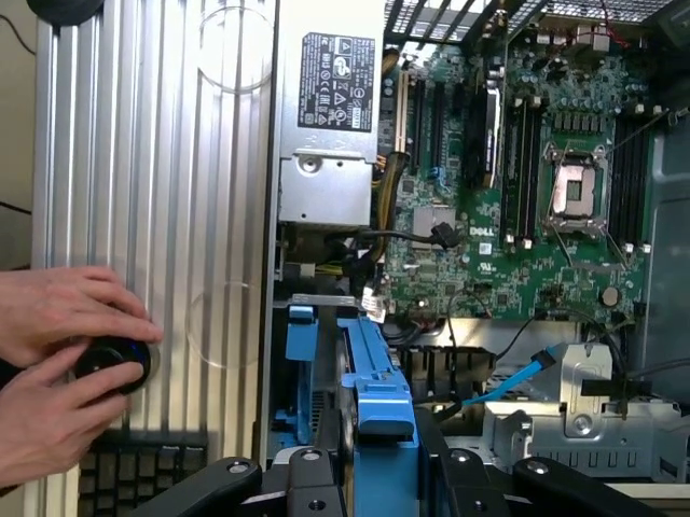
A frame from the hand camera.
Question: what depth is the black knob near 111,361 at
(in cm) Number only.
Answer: 39.7

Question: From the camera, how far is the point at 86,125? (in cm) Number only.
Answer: 43.7

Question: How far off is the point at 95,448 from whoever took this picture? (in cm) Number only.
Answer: 42.2

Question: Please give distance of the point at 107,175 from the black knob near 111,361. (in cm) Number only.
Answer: 19.2

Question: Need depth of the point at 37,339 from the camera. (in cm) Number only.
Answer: 36.6

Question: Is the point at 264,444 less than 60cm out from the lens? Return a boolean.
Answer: True

